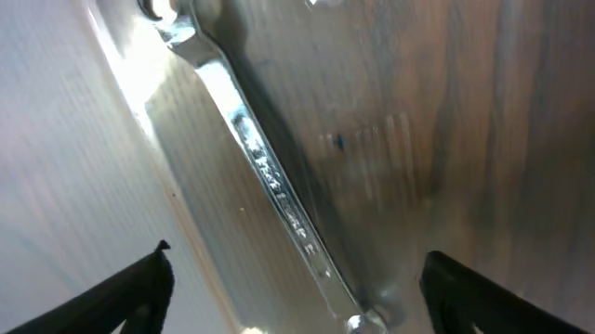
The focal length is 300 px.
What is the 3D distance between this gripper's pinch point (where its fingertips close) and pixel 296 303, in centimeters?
6.4

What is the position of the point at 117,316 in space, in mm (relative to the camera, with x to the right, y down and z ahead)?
(-41, 35, 69)

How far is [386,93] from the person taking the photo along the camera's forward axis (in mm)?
100

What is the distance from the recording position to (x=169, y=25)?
0.322 ft

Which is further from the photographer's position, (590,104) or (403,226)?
(403,226)

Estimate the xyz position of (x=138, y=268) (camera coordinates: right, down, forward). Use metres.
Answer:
(-0.041, 0.027, 0.079)

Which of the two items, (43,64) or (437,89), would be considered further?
(43,64)

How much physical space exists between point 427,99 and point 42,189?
7.01 inches

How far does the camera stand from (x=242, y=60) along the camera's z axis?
104 mm

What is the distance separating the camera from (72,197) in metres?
0.146

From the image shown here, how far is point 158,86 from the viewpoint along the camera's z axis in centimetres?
11.4

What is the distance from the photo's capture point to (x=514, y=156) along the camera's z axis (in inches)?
3.98

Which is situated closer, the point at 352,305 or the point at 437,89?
the point at 437,89

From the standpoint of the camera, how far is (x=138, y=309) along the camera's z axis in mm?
79

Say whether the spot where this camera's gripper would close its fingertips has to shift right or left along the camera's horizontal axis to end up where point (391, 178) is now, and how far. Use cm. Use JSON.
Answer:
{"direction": "right", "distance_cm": 3.6}

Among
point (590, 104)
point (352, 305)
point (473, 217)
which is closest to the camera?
point (590, 104)

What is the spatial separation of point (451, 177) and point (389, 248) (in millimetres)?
39

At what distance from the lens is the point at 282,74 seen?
0.339ft

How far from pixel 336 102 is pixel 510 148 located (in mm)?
61

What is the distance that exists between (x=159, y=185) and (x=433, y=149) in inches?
4.46

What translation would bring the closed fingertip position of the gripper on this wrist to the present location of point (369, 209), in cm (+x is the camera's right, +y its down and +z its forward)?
(3.0, -1.8, 2.5)

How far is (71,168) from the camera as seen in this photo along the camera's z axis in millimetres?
138

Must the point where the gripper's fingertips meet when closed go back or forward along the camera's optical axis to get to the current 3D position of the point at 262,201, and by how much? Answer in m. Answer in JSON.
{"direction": "forward", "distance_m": 0.032}

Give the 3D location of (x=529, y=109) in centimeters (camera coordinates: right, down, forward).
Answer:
(7.4, -1.8, 9.4)

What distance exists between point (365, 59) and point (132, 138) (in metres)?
0.098

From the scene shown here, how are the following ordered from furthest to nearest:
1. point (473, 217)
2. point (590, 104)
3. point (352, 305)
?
point (352, 305)
point (473, 217)
point (590, 104)

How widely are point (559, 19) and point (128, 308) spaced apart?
138mm
